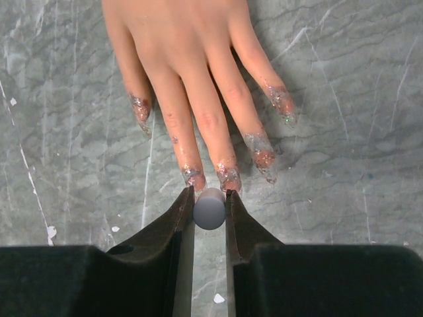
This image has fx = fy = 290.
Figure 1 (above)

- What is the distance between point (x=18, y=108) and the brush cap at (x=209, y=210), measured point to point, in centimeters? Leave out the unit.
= 22.1
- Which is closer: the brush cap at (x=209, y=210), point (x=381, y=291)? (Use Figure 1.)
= point (x=381, y=291)
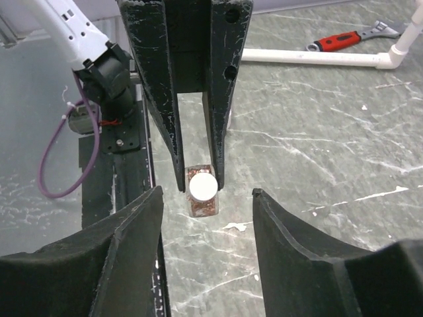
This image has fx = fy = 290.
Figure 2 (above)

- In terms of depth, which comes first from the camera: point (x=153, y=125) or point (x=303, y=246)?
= point (x=303, y=246)
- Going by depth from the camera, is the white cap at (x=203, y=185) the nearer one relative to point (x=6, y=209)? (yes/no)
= Yes.
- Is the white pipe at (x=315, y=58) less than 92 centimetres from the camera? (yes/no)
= Yes.
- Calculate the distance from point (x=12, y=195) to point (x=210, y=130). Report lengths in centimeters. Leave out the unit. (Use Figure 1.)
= 23.9
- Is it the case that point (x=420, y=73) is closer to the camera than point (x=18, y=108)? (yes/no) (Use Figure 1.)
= Yes.
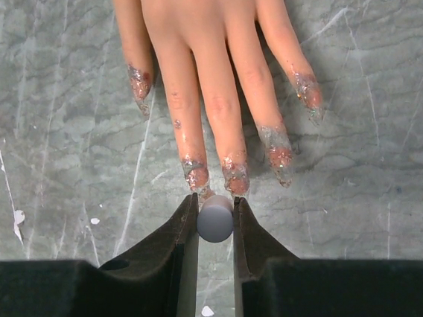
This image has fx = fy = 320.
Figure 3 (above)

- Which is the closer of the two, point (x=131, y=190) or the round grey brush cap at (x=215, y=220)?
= round grey brush cap at (x=215, y=220)
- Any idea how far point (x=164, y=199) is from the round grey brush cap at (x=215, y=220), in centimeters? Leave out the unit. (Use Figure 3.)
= 9.6
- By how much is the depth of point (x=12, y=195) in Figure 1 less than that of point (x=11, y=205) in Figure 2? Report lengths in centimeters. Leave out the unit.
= 20.3
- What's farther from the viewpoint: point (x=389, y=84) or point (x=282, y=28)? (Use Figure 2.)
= point (x=282, y=28)
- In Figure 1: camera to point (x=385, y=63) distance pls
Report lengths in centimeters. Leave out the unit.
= 15.0
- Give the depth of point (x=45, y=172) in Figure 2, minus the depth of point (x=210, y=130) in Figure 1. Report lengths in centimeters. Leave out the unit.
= 34.9
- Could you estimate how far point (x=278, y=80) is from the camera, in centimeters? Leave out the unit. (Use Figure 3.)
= 17.1
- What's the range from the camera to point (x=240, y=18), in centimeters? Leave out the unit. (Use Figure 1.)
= 15.4
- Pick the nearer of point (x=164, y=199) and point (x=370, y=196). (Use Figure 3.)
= point (x=370, y=196)
